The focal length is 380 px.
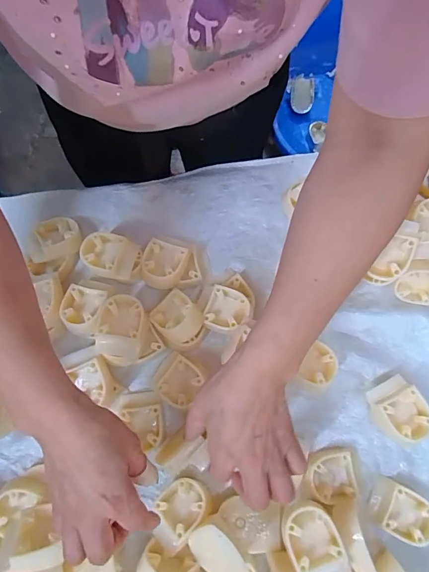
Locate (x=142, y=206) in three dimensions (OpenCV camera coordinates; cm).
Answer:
(-9.1, -10.1, 47.7)

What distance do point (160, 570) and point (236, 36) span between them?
43.6 centimetres

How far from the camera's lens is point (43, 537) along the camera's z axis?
0.328 meters

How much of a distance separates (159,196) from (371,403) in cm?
34.5

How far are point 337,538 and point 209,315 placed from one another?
0.234 m

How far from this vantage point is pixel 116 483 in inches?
10.85

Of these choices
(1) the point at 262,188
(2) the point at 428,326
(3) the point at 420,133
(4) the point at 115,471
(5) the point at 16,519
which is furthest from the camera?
(1) the point at 262,188

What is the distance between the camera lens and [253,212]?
0.472 meters

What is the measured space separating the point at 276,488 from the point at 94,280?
297mm

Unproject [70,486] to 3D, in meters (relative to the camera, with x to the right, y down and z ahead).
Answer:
(-0.105, 0.145, 0.272)

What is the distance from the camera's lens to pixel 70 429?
0.881 feet

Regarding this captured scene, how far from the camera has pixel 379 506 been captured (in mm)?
383

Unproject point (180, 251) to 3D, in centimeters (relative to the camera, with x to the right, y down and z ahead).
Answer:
(-3.8, -3.9, 42.5)

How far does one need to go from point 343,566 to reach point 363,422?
13.9 cm

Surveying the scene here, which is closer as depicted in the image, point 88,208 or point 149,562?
point 149,562

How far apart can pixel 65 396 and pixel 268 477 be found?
0.174 m

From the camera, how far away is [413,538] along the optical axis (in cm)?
36.8

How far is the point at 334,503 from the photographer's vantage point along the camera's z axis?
1.218 ft

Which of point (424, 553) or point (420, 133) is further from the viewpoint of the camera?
point (424, 553)

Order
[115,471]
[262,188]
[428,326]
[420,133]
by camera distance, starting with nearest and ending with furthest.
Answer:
[420,133] → [115,471] → [428,326] → [262,188]

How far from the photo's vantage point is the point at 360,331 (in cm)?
43.3

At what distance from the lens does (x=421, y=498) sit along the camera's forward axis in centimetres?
37.7

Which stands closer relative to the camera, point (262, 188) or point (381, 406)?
point (381, 406)
